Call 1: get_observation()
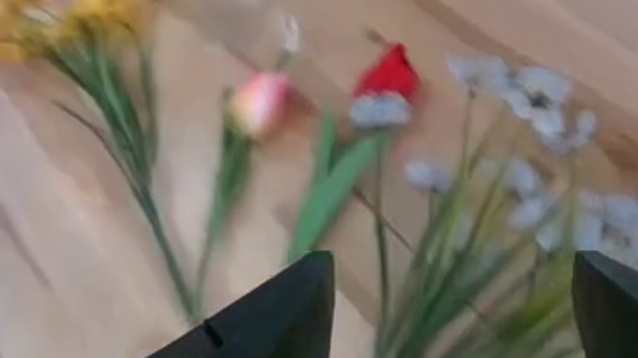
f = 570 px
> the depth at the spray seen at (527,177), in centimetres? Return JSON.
{"value_cm": 31.3}
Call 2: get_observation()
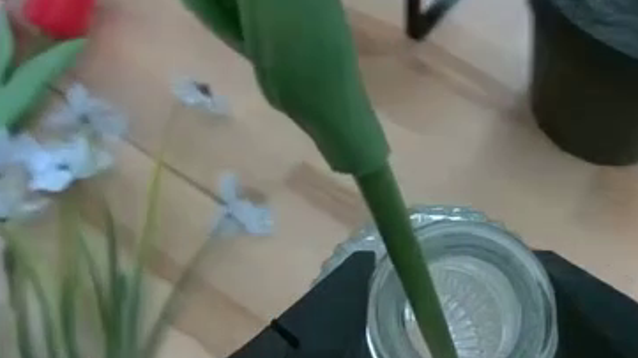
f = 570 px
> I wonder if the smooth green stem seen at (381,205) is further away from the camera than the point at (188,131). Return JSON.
{"value": false}
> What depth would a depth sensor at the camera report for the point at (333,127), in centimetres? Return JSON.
{"value_cm": 7.4}
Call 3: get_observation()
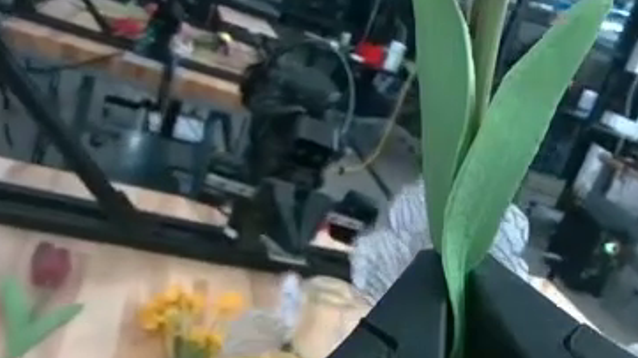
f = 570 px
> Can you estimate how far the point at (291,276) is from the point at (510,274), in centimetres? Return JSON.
{"value_cm": 71.8}
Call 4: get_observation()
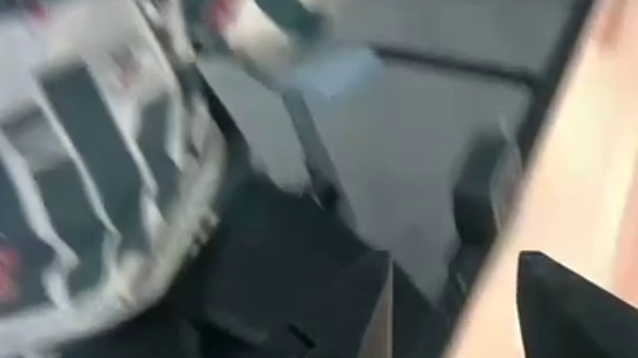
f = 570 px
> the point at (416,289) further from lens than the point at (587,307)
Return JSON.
{"value": true}
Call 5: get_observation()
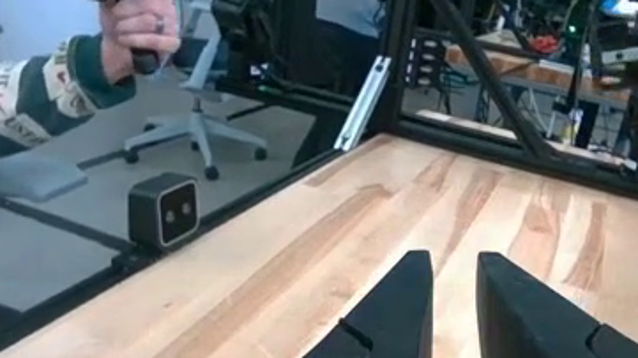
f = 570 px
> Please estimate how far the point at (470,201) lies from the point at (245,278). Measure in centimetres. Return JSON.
{"value_cm": 29.0}
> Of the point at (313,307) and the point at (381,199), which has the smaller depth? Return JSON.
{"value": "point at (313,307)"}
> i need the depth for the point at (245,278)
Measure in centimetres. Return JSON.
{"value_cm": 44.1}
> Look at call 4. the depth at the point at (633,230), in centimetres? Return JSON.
{"value_cm": 31.8}
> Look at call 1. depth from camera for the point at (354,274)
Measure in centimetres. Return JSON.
{"value_cm": 33.0}
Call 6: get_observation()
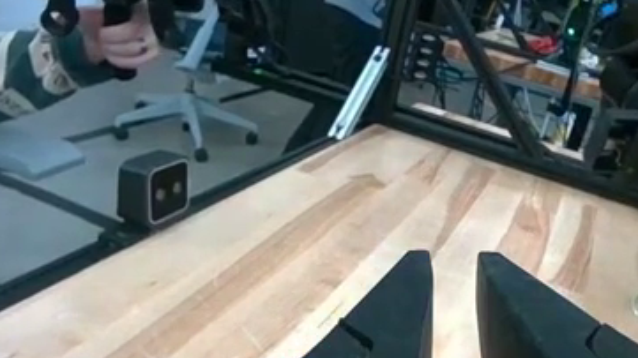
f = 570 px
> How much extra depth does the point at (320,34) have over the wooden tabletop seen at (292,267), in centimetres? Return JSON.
{"value_cm": 50.8}
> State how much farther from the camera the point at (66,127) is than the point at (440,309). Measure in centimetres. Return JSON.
{"value_cm": 237.5}
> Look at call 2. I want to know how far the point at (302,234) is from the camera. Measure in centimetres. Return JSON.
{"value_cm": 29.2}
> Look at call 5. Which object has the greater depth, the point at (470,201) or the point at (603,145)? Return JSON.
{"value": "point at (603,145)"}
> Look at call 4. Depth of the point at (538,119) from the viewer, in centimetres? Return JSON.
{"value_cm": 39.4}
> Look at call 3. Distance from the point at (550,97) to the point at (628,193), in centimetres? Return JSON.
{"value_cm": 405.1}
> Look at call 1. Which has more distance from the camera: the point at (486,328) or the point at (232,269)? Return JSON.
{"value": "point at (232,269)"}
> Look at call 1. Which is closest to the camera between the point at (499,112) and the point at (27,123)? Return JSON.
{"value": "point at (499,112)"}
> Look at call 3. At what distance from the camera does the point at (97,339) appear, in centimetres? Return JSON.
{"value_cm": 57.9}
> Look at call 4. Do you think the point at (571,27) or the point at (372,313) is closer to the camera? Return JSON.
{"value": "point at (372,313)"}
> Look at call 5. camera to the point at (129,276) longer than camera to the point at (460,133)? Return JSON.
{"value": false}
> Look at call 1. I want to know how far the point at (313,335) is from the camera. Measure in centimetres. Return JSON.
{"value_cm": 8.9}
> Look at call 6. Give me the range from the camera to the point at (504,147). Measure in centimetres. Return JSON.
{"value_cm": 75.2}
